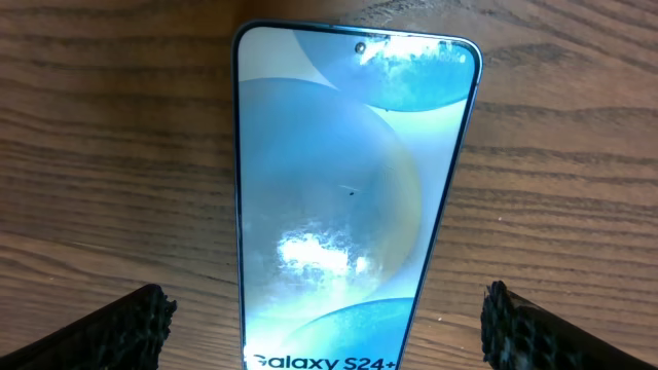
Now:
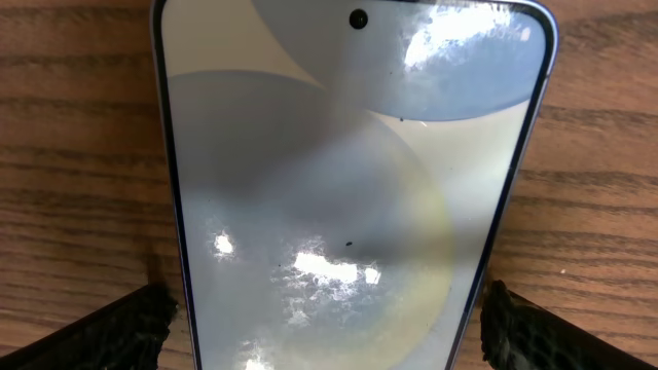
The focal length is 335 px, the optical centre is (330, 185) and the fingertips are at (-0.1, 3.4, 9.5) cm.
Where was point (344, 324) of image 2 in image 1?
[347, 253]
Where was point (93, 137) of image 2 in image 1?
[177, 121]
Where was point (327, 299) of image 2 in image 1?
[335, 234]
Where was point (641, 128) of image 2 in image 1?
[544, 118]
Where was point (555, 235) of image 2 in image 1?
[493, 192]
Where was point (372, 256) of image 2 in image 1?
[367, 203]
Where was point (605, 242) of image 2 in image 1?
[527, 197]
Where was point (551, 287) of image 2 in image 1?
[492, 230]
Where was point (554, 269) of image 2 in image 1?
[494, 217]
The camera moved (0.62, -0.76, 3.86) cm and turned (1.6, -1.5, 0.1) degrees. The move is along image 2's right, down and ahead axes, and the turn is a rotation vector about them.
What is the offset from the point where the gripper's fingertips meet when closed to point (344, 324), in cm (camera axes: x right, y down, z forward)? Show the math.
In image 1: (347, 253)
Lens distortion: small
Without the rotation = (347, 253) rotated by (-1.6, 1.5, -0.1) degrees = (356, 263)
Parallax in y = 263 - 324 = -61 px
Pixels from centre = 263 - 185 = 78 px
Depth = (focal length · move down - pixels from centre · move ahead) / parallax = (335 · (-0.76) - 78 · 3.86) / (-61) = (-254.6 - 301.08) / (-61) = -555.68 / (-61) = 9.1 cm
Right of the camera = (x - centre x) · depth / focal length = (344 - 330) · 9.1 / 335 = 0.4 cm
Down from the camera = (y - centre y) · depth / focal length = (324 - 185) · 9.1 / 335 = 3.8 cm
From the fingertips = (right, down, depth) - fingertips = (0.4, 3.8, 9.1) - (-0.1, 3.4, 9.5) = (0.5, 0.4, -0.4) cm
Between the fingers? yes
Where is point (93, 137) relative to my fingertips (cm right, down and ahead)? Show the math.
In image 1: (177, 121)
Lens distortion: small
Without the rotation = (177, 121) rotated by (-1.6, 1.5, -0.1) degrees = (188, 132)
Parallax in x = 188 - 93 = 95 px
Pixels from centre = 188 - 330 = -142 px
Depth = (focal length · move right - pixels from centre · move ahead) / parallax = (335 · 0.62 - (-142) · 3.86) / 95 = (207.7 - (-548.12)) / 95 = 755.82 / 95 = 8.0 cm
Right of the camera = (x - centre x) · depth / focal length = (93 - 330) · 8.0 / 335 = -5.7 cm
Down from the camera = (y - centre y) · depth / focal length = (137 - 185) · 8.0 / 335 = -1.1 cm
From the fingertips = (right, down, depth) - fingertips = (-5.7, -1.1, 8.0) - (-0.1, 3.4, 9.5) = (-5.6, -4.5, -1.5) cm
Between the fingers? no
